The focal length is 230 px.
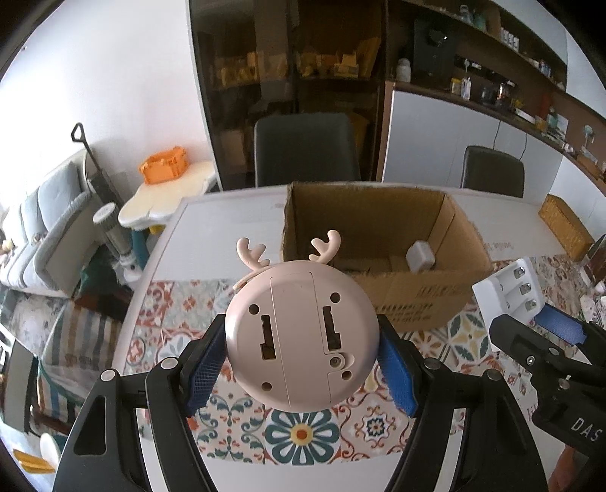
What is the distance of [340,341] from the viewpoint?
89 mm

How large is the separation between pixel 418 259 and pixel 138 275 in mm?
1633

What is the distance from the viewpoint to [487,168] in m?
0.555

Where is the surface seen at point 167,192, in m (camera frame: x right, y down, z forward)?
(-0.759, -0.368, 1.134)

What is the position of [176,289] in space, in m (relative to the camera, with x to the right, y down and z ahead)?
(-0.227, 0.059, 0.381)

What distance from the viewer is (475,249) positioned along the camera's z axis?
0.745 feet

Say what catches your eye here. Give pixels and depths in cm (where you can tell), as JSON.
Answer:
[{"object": "small white block", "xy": [419, 257], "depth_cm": 33.7}, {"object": "open cardboard box", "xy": [428, 302], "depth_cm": 23.5}, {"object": "wicker basket", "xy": [564, 223]}, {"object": "sofa", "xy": [41, 226]}, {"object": "orange crate", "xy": [163, 170], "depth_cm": 117.8}, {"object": "patterned tile-print runner", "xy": [303, 427], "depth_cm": 22.9}]

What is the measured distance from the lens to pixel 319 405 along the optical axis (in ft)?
0.276

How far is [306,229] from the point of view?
1.141 feet

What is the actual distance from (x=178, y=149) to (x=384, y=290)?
1523mm

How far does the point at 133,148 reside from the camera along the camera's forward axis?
1224mm

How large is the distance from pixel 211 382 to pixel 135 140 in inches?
71.42

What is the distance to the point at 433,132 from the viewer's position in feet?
2.752

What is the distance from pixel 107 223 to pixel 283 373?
152.7 centimetres

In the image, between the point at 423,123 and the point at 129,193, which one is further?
the point at 129,193

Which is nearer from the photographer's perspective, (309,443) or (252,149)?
(309,443)

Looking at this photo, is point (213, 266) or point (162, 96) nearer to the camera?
point (213, 266)

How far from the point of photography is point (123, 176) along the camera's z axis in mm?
1365
